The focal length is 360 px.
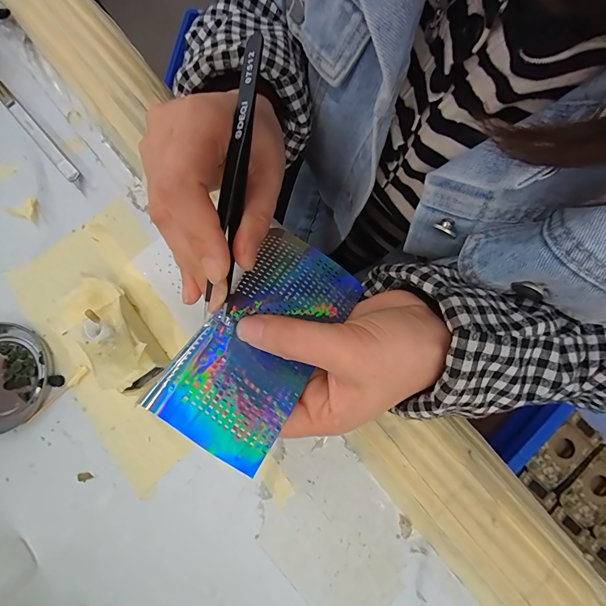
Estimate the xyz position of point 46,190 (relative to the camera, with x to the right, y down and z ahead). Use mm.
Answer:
(-213, -94, 297)

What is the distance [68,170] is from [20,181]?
4.4 centimetres

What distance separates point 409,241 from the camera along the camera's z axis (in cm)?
23.9

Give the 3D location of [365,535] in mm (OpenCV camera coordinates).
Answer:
(42, 159, 244)

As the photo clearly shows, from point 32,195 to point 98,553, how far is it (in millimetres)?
277

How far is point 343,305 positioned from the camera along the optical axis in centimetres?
21.5

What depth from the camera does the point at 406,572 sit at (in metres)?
0.239

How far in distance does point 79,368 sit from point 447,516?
28.2 centimetres

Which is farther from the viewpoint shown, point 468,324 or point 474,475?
point 474,475

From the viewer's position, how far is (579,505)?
1.442ft

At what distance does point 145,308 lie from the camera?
0.276m

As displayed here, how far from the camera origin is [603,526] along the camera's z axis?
17.08 inches

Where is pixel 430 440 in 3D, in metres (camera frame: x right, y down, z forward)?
(0.089, 0.096, 0.249)

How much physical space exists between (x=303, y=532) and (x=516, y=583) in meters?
0.140

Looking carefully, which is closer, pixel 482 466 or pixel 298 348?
pixel 298 348

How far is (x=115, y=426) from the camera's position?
0.853 feet

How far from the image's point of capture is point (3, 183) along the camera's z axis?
30.1cm

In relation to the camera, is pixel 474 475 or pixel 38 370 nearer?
pixel 474 475

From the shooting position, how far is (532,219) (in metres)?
0.192

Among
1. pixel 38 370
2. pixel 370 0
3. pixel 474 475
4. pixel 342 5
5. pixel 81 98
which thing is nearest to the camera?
pixel 370 0

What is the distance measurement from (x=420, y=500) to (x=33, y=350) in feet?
0.992

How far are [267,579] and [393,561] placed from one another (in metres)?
0.086

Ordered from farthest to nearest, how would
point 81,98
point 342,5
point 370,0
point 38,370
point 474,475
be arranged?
1. point 81,98
2. point 38,370
3. point 474,475
4. point 342,5
5. point 370,0
